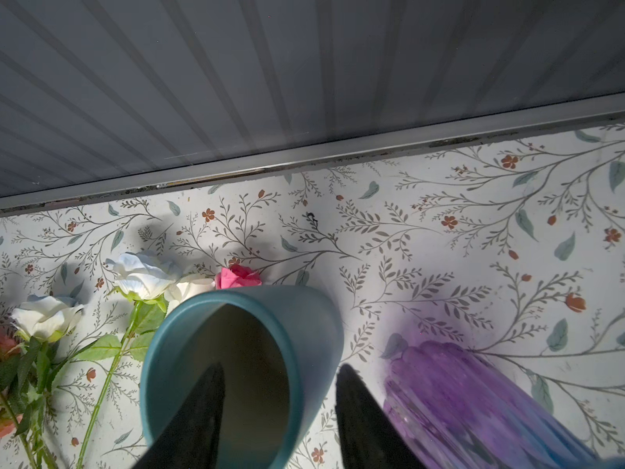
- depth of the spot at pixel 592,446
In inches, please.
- The depth is 10.5in.
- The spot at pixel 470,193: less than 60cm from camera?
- yes
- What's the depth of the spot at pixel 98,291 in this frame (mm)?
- The camera is 346mm from the spot at pixel 98,291.
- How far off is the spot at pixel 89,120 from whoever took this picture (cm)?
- Depth: 28.2cm.
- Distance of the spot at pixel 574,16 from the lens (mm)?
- I'd estimate 244mm.
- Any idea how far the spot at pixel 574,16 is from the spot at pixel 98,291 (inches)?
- That's roughly 23.2in.
